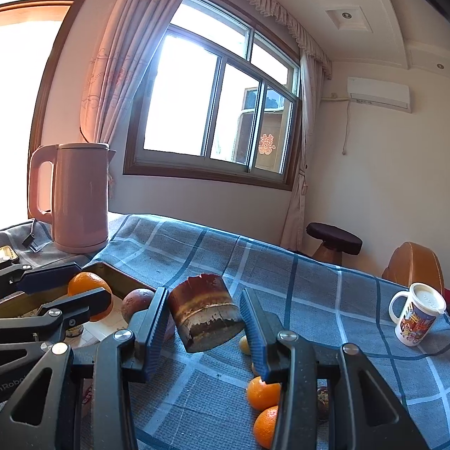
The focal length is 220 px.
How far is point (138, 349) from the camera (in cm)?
7.2
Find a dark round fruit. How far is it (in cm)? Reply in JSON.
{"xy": [138, 302], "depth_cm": 23.5}
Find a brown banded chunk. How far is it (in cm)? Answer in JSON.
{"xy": [205, 315], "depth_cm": 9.3}
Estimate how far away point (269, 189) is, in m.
2.011
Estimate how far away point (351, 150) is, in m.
1.873
